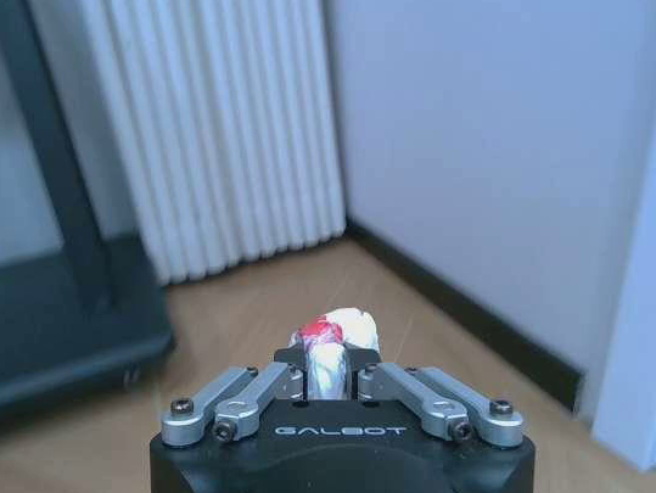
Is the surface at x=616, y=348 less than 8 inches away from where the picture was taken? no
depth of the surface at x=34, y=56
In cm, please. about 55.8 centimeters
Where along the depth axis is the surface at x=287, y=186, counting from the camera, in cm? about 89.6 centimeters
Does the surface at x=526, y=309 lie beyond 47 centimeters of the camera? yes
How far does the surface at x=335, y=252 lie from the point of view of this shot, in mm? about 967 millimeters
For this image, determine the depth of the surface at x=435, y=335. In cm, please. about 70.3 centimeters
